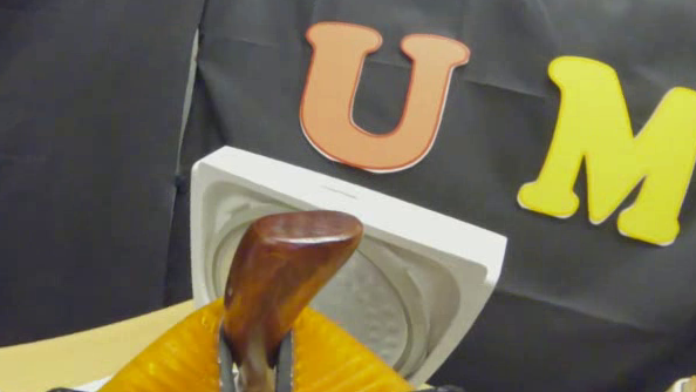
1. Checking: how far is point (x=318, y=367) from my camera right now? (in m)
0.097 meters.
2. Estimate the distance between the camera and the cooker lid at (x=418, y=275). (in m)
0.209 meters.
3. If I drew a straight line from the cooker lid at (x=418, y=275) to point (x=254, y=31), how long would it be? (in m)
0.653 meters.
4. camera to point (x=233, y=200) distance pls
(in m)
0.262 meters.
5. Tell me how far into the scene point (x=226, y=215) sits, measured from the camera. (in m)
0.272 meters.
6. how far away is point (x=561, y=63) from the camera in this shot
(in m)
0.554 meters.
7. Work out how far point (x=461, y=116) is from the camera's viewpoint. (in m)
0.641 meters.
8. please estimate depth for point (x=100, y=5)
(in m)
0.603 meters.
